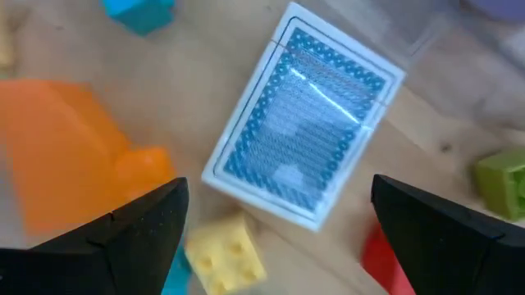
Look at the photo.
In image space from the wrist cam, does the gripper go up or down toward the yellow block located at column 221, row 258?
Down, in its own frame.

How far do I shift left or right to line up with the orange block located at column 66, row 164?
From here, 3.6 in left.

Would moving the gripper 0.8 in in its pointing direction leave it still before the blue-backed card box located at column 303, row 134?
Yes.

Horizontal alignment with the yellow block located at column 221, row 258 requires moving which way, left or right?
Left!

In the wrist cam view, is the blue-backed card box up or down from where the gripper points, and by how much?
A correction of 0.5 in up.

In order to align with the blue-backed card box, should the arm translate left or right?
The answer is right.

